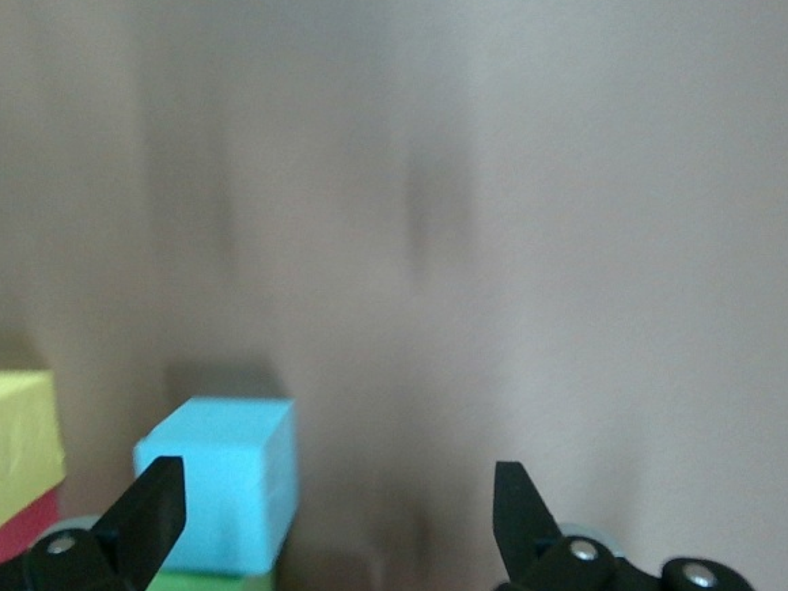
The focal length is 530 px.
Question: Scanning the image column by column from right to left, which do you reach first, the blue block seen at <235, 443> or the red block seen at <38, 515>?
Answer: the blue block

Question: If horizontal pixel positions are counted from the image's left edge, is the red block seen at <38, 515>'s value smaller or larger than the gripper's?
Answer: smaller

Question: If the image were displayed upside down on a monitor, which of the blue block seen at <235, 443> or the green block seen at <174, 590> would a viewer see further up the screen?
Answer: the green block

